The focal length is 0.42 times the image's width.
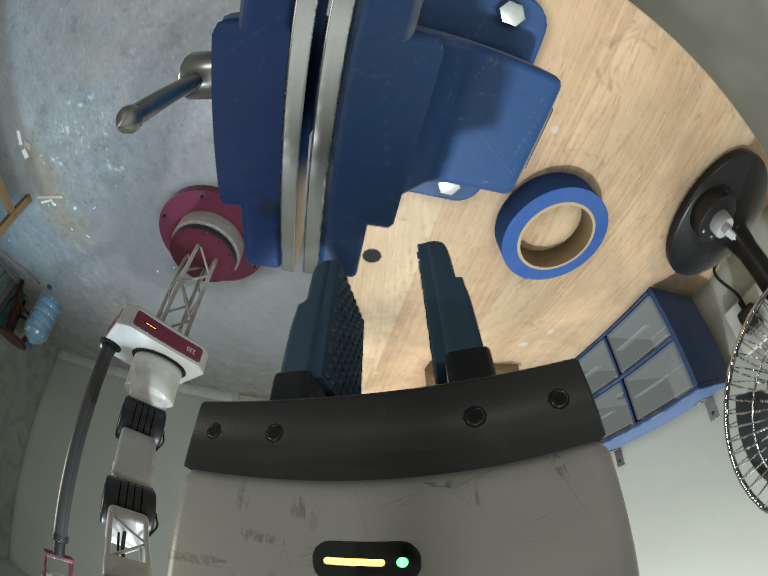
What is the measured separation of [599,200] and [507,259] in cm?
10.3

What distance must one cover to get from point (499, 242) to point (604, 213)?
10.6 centimetres

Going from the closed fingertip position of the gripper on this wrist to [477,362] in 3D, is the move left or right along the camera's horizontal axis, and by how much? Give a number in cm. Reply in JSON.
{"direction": "right", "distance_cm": 2.1}

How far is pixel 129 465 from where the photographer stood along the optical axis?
550 millimetres

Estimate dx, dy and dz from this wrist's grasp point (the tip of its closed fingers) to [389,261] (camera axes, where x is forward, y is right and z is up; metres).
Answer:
(0.189, 0.004, 0.026)

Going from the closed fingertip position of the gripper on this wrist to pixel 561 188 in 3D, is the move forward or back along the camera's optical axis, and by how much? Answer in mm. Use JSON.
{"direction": "forward", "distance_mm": 93}

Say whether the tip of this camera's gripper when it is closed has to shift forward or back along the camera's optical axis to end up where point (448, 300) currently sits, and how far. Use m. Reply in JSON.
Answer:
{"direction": "back", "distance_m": 0.040}

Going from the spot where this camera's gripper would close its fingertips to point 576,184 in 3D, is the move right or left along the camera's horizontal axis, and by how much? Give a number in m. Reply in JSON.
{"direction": "right", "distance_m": 0.159}

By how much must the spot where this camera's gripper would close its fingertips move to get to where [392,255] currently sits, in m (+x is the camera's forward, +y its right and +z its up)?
(0.183, 0.007, 0.031)

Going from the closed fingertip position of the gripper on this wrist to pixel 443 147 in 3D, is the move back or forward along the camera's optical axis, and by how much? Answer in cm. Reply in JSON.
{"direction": "forward", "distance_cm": 2.0}

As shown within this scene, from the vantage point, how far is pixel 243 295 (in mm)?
1715

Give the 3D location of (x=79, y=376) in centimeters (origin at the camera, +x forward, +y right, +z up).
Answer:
(235.5, -338.6, -98.4)

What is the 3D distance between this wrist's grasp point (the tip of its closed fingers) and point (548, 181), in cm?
19.2

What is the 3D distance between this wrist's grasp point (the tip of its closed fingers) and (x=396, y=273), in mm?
203

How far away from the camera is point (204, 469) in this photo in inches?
2.31

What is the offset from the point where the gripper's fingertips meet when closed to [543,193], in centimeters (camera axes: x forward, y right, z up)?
(9.9, 12.7, 7.6)

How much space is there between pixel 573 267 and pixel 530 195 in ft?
0.36

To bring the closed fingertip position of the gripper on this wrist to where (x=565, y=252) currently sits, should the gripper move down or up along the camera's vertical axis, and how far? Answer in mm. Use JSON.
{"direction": "up", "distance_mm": 36}

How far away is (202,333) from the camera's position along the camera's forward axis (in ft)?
6.63

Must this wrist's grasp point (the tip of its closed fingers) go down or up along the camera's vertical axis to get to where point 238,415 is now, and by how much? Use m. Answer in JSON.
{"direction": "down", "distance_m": 0.031}
